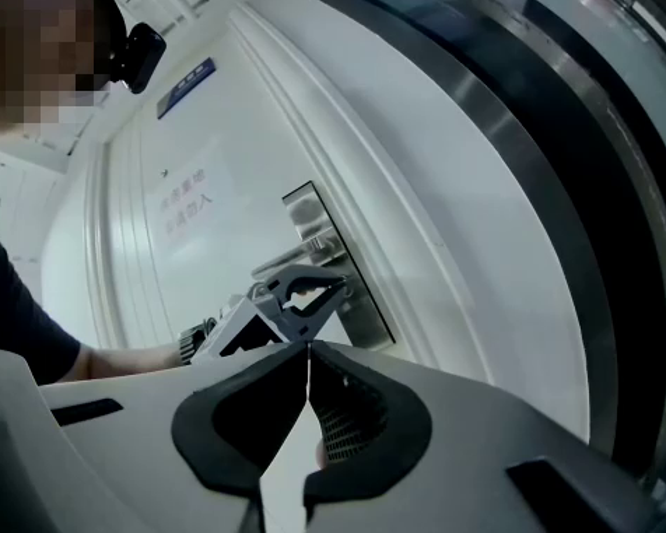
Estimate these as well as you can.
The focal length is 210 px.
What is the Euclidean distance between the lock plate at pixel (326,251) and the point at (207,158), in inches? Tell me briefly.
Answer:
Looks like 15.7 inches.
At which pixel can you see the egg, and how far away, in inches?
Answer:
I don't see any egg in this image.
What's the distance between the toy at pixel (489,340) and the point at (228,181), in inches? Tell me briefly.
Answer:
I can't spot any toy.
